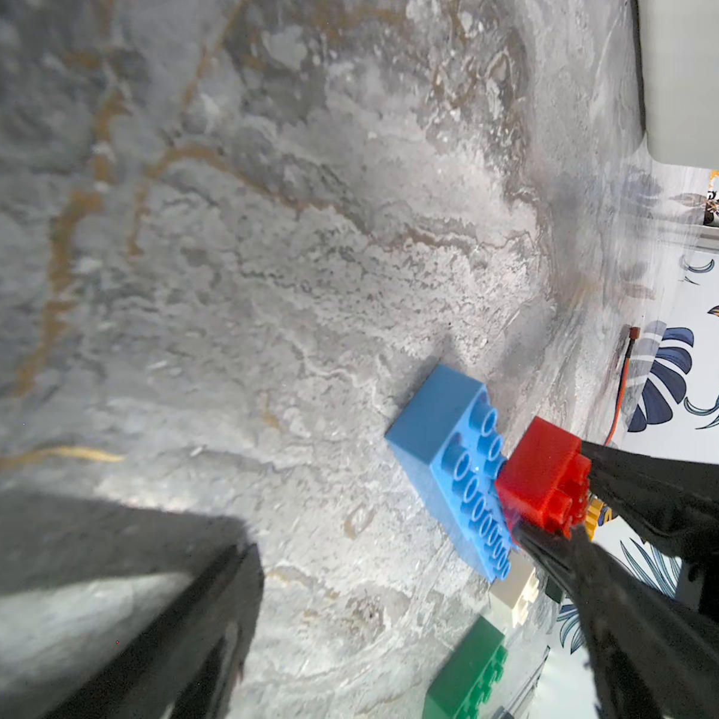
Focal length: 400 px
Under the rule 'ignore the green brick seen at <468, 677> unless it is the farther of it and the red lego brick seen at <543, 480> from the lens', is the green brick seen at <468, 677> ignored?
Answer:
no
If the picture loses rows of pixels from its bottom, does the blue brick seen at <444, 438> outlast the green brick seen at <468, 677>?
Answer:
yes
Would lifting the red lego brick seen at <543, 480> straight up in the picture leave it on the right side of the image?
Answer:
yes
